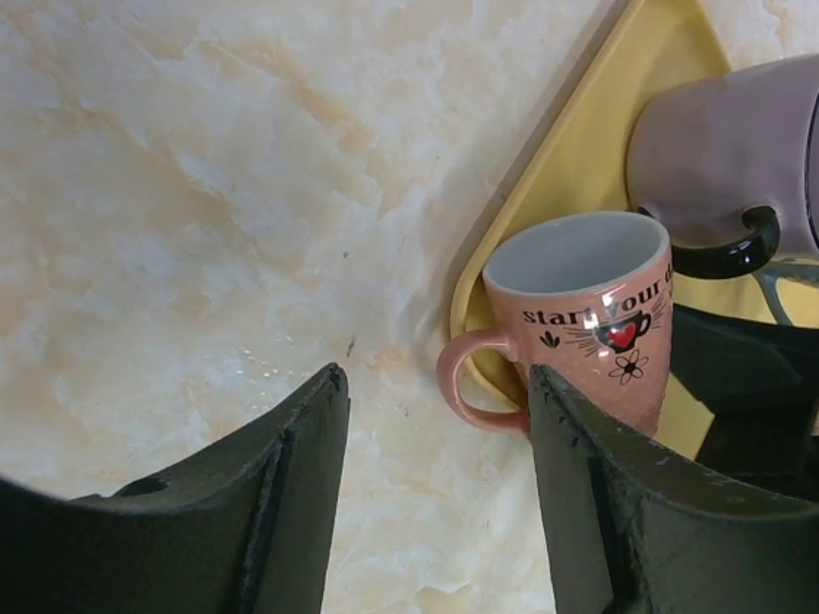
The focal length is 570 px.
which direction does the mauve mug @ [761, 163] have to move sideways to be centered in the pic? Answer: Left.
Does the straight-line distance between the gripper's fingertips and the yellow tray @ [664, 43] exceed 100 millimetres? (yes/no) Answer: Yes.
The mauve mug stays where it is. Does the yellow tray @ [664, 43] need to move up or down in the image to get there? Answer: Down.
